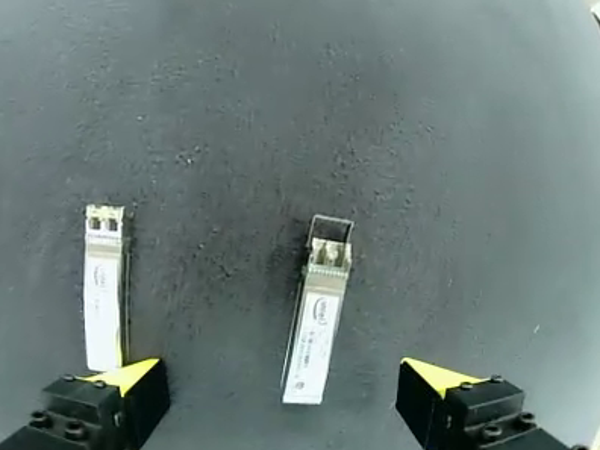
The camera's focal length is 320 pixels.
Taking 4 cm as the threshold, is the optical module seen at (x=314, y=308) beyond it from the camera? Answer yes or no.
Yes
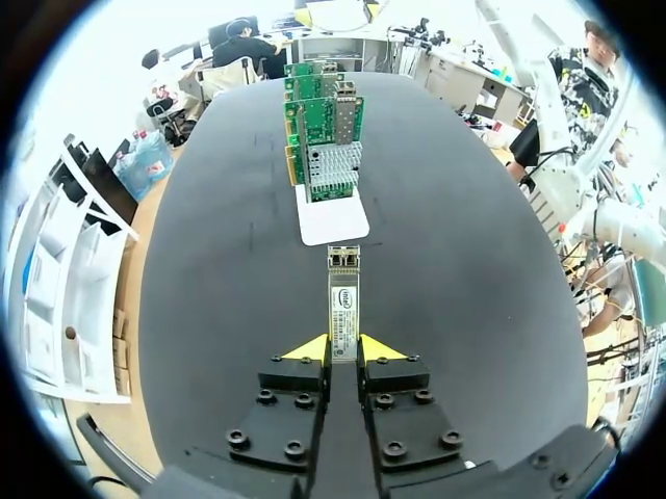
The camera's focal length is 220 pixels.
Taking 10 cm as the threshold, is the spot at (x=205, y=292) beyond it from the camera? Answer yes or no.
Yes
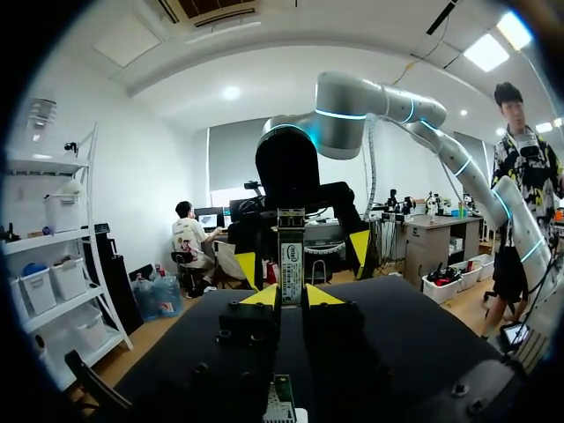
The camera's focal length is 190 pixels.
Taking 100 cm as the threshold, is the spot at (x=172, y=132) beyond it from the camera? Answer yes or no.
Yes
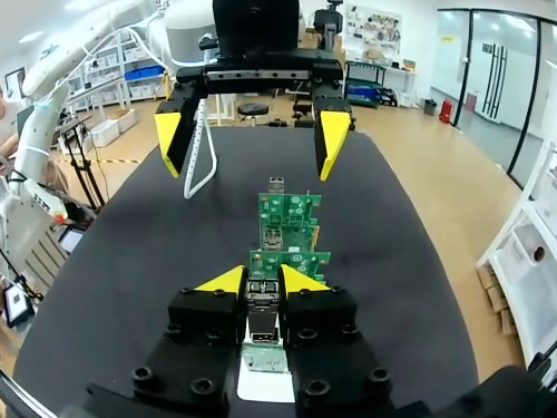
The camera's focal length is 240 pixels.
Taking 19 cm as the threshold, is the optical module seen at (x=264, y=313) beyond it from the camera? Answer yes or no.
No
